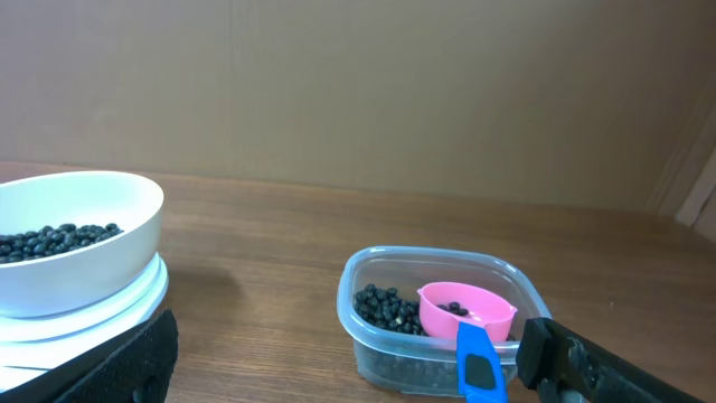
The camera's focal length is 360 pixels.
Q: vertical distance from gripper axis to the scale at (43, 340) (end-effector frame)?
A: Down 0.137 m
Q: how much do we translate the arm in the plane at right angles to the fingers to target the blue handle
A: Right 0.068 m, down 0.096 m
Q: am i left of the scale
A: No
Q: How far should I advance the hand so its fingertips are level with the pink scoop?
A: 0.175 m
